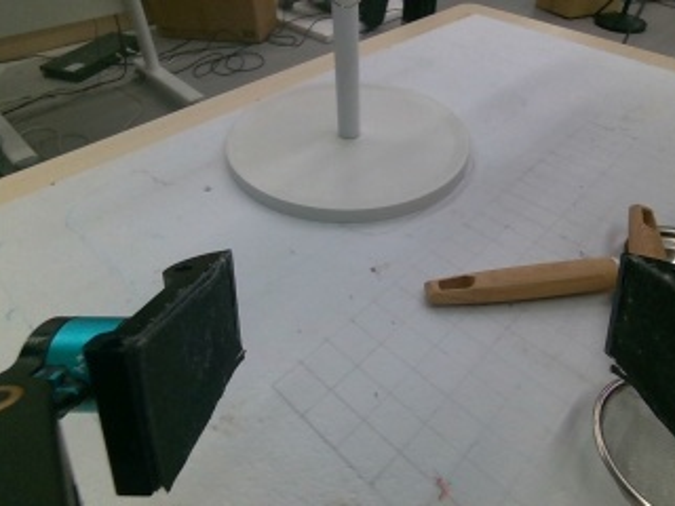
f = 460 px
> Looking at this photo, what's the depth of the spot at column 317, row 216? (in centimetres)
33.2
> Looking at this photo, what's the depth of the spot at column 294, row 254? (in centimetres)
31.2
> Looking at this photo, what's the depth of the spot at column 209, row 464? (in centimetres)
21.6
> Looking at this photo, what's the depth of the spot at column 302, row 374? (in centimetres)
24.7
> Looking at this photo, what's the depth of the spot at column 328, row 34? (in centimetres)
217.5
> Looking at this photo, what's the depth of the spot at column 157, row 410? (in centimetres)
6.9
